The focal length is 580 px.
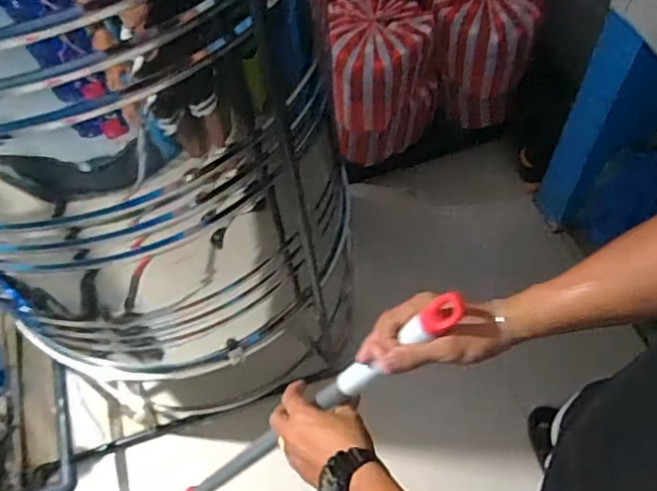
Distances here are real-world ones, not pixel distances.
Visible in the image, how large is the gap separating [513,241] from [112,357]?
1.209 m

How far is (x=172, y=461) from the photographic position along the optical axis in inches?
59.04

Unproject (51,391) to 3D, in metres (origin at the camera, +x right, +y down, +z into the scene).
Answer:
(-0.701, 0.369, 1.535)

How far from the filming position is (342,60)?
1.494m

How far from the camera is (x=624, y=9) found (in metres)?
1.129

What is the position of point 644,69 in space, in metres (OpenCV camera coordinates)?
(0.698, -0.390, 1.247)

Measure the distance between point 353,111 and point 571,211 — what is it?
669 millimetres

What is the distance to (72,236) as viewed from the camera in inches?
30.35

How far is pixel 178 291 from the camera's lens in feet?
4.080

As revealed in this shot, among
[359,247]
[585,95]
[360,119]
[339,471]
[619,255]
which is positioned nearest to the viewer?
[619,255]

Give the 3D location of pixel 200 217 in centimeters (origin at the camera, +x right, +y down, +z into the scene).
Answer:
(-18.0, -4.0, 83.8)

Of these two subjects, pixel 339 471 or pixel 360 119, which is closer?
pixel 339 471

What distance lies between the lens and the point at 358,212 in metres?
1.851

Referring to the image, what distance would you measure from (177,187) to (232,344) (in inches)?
19.24

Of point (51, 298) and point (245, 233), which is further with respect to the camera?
point (245, 233)

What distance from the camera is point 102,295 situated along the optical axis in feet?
3.380

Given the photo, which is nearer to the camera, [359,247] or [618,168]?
[618,168]

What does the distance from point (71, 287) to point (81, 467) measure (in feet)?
2.196

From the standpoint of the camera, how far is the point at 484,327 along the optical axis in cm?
55.9

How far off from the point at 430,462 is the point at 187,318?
0.780m

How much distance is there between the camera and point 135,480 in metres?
1.481

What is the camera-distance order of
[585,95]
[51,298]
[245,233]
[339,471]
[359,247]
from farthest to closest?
[359,247] → [585,95] → [245,233] → [51,298] → [339,471]

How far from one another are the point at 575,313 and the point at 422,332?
0.471 ft
